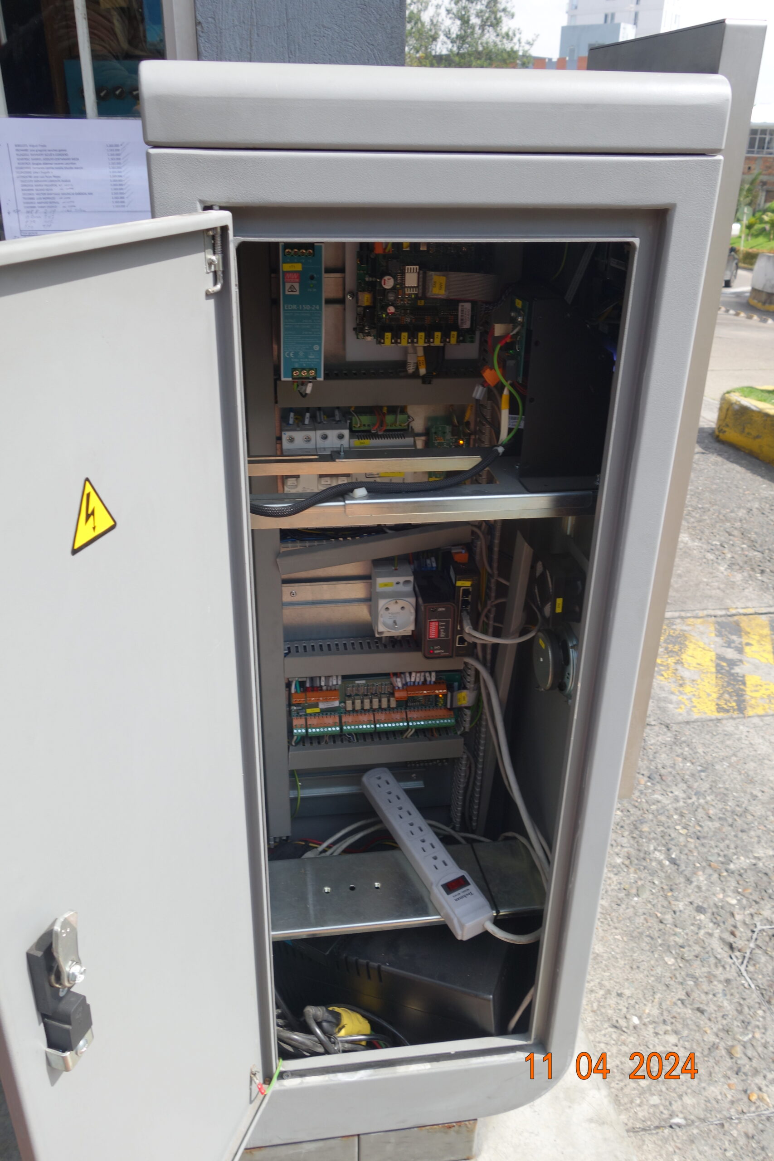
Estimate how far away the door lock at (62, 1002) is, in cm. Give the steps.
Endpoints: (50, 927), (71, 1070)
Real size ~ 9.1 cm
Size in pixels = sqrt((71 - 50)**2 + (1070 - 927)**2) = 145 px
Focal length ~ 900 px
Distance = focal length * real size / size in pixels = 900 * 9.1 / 145 = 56.5 cm
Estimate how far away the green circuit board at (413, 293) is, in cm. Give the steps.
Endpoints: (347, 293), (496, 293)
Real size ~ 15.2 cm
Size in pixels = 496 - 347 = 149 px
Distance = focal length * real size / size in pixels = 900 * 15.2 / 149 = 91.8 cm
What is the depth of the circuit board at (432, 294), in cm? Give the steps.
Endpoints: (346, 294), (499, 294)
Real size ~ 15.7 cm
Size in pixels = 499 - 346 = 153 px
Distance = focal length * real size / size in pixels = 900 * 15.7 / 153 = 92.4 cm
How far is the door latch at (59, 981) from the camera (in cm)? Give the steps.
Endpoints: (51, 926), (71, 1069)
Real size ~ 9.2 cm
Size in pixels = sqrt((71 - 51)**2 + (1069 - 926)**2) = 144 px
Distance = focal length * real size / size in pixels = 900 * 9.2 / 144 = 57.5 cm
